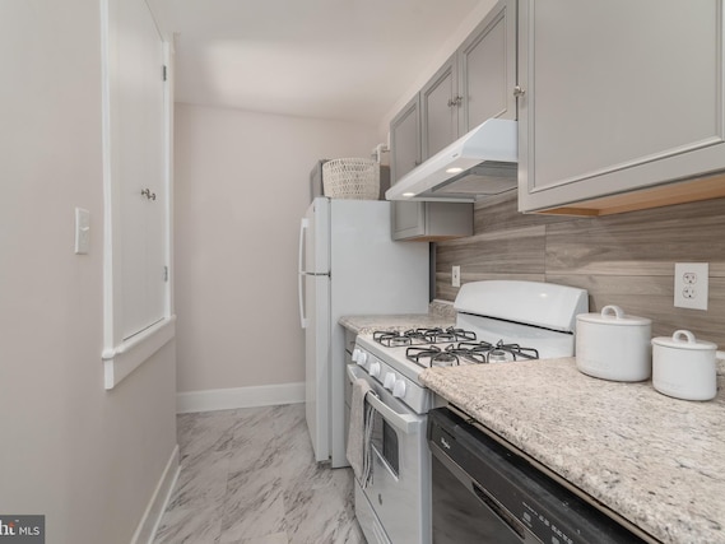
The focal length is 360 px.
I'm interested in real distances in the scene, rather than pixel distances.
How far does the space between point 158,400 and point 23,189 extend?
1.40 meters

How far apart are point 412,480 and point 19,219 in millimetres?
1192

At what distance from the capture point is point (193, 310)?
306 cm

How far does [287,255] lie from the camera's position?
3.28 meters

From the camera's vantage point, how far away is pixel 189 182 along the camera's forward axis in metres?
3.04

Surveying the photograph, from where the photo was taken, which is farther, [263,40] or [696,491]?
[263,40]

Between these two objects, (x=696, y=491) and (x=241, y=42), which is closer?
(x=696, y=491)

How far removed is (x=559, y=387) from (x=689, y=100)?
665mm

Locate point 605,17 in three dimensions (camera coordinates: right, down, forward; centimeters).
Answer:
(57, -59, 84)

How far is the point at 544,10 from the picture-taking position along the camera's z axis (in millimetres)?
1035

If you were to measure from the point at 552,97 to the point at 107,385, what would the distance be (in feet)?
5.36

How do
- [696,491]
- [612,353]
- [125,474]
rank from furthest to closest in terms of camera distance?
[125,474] → [612,353] → [696,491]

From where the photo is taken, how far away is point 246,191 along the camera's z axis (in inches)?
126

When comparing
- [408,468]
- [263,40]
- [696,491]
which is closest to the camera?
[696,491]

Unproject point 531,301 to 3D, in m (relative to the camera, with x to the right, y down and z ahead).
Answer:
(0.67, 0.12, 1.42)

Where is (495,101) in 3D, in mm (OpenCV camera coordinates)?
(474, -610, 1292)

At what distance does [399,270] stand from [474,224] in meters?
0.59

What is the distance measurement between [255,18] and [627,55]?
1938 millimetres

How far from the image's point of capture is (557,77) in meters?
0.99

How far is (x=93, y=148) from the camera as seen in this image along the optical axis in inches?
44.2

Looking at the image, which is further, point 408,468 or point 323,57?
point 323,57

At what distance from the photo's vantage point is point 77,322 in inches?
40.3

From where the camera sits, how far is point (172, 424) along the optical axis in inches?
85.7
